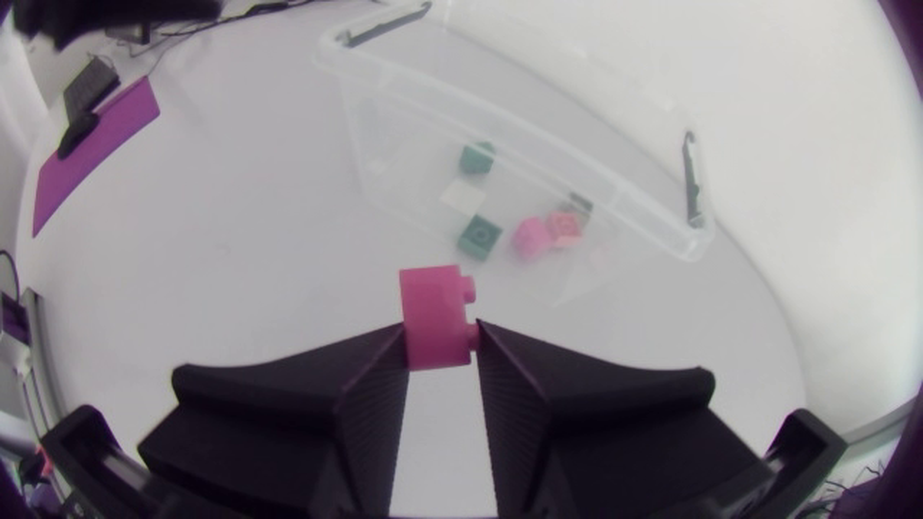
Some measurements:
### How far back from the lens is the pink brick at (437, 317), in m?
0.096 metres

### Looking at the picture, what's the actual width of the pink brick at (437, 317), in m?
0.018 metres

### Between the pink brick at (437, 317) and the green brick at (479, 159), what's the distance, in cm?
12.8 centimetres

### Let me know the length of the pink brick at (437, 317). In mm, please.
30 millimetres

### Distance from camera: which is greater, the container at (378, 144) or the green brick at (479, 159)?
the container

